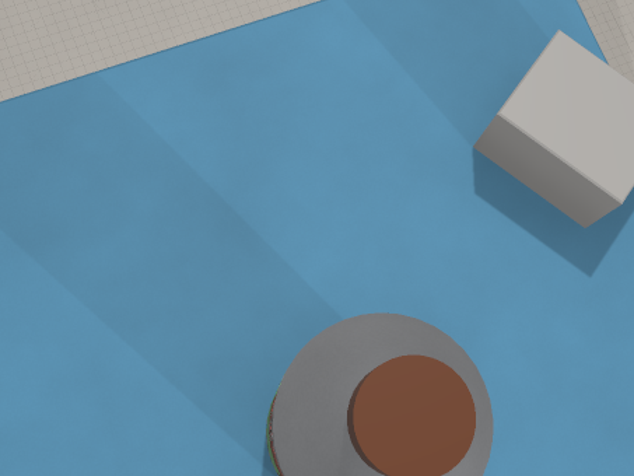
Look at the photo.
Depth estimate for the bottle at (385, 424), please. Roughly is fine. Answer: 194mm
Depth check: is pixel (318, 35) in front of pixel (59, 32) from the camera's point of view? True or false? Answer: true
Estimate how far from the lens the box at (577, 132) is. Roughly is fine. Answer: 339mm
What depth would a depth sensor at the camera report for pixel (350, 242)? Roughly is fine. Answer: 361mm
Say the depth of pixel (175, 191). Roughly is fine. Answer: 360mm
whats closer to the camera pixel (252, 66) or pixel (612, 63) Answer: pixel (252, 66)
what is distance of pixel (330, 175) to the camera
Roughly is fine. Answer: 368mm
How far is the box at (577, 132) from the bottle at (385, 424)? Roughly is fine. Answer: 192mm
